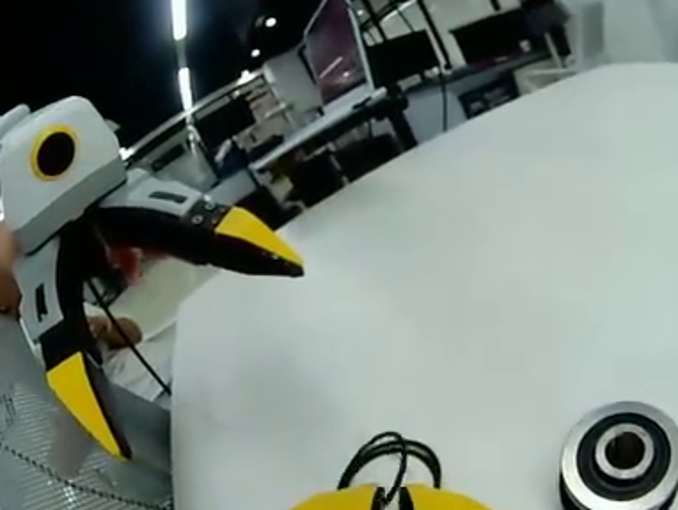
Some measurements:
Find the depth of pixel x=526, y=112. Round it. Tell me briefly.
Estimated at 54 cm.
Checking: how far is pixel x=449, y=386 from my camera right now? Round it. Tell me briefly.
The depth is 16 cm.
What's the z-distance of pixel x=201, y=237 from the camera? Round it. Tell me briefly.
Around 18 cm.
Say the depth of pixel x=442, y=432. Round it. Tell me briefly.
Around 14 cm.
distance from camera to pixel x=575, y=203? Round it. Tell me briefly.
About 24 cm from the camera.
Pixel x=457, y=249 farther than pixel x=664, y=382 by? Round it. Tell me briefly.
Around 17 cm deeper.
